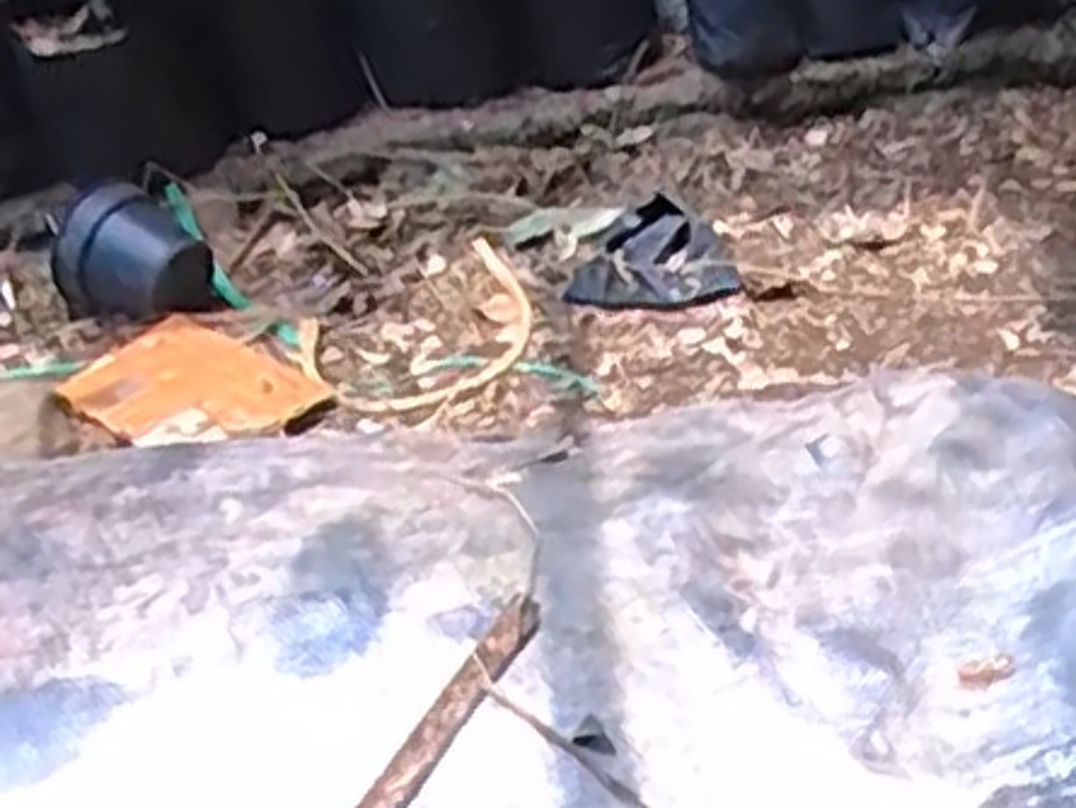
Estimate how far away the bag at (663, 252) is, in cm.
131.6
